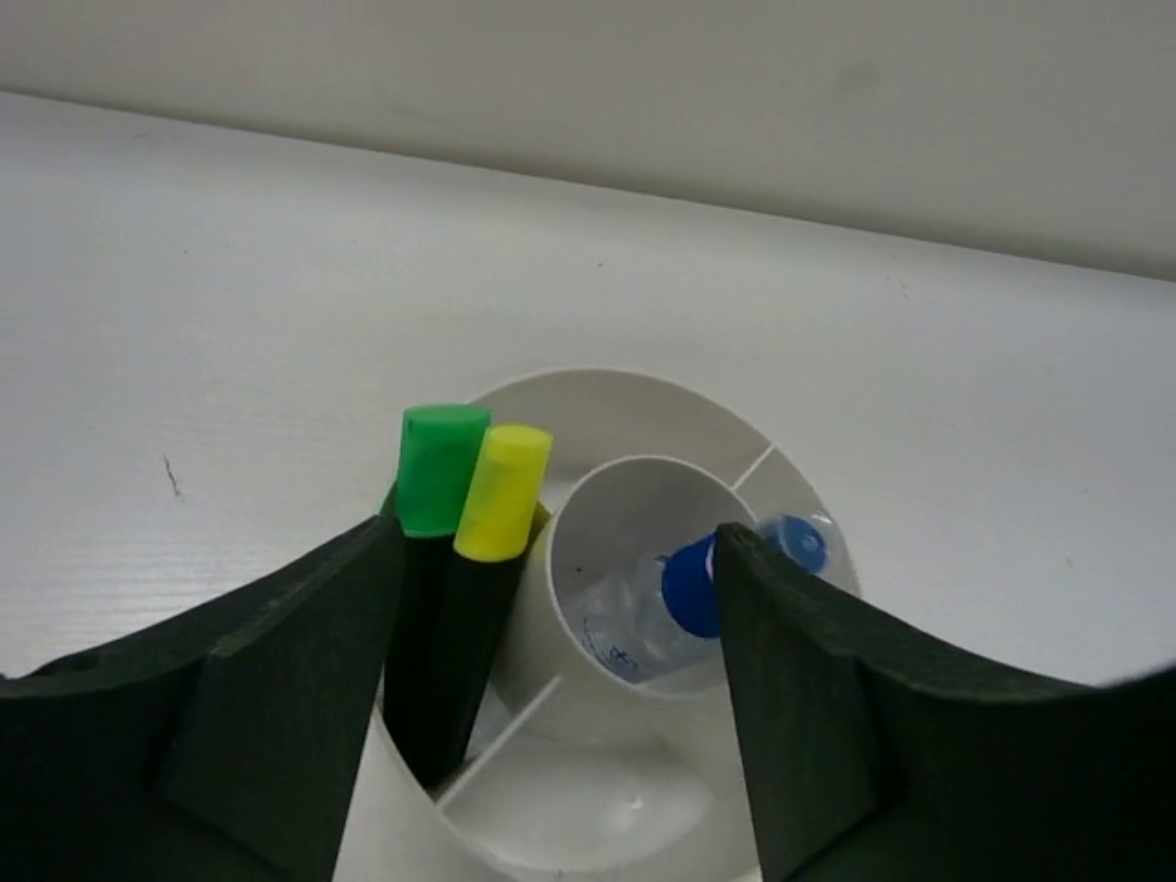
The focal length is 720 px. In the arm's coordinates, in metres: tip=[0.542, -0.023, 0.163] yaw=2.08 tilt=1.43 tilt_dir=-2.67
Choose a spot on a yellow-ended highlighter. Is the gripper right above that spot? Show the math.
Yellow-ended highlighter: at (493, 561)
Spot straight below the gripper: (512, 600)
Error right in the image ≈ -0.007 m
Error up in the image ≈ 0.006 m
Image right, in the arm's axes = (cos(yaw), sin(yaw)) = (cos(2.08), sin(2.08)) = (-0.487, 0.873)
Image up, in the arm's axes = (-sin(yaw), cos(yaw)) = (-0.873, -0.487)
Move = error right * image right + error up * image up = -0.007 * (-0.487, 0.873) + 0.006 * (-0.873, -0.487) = (-0.002, -0.009) m
Target = tip + move = (0.542, -0.023) + (-0.002, -0.009) = (0.540, -0.032) m
Length of the move = sqrt((-0.002)^2 + (-0.009)^2) = 0.009 m
Lined up (within 0.02 m)? 0.009 < 0.02, so yes
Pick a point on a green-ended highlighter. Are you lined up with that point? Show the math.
Green-ended highlighter: at (438, 554)
Spot straight below the gripper: (512, 600)
Error right in the image ≈ -0.021 m
Error up in the image ≈ 0.009 m
Image right, in the arm's axes = (cos(yaw), sin(yaw)) = (cos(2.08), sin(2.08)) = (-0.487, 0.873)
Image up, in the arm's axes = (-sin(yaw), cos(yaw)) = (-0.873, -0.487)
Move = error right * image right + error up * image up = -0.021 * (-0.487, 0.873) + 0.009 * (-0.873, -0.487) = (0.002, -0.023) m
Target = tip + move = (0.542, -0.023) + (0.002, -0.023) = (0.544, -0.046) m
Length of the move = sqrt(0.002^2 + (-0.023)^2) = 0.023 m
Lined up (within 0.02 m)? 0.023 >= 0.02, so no
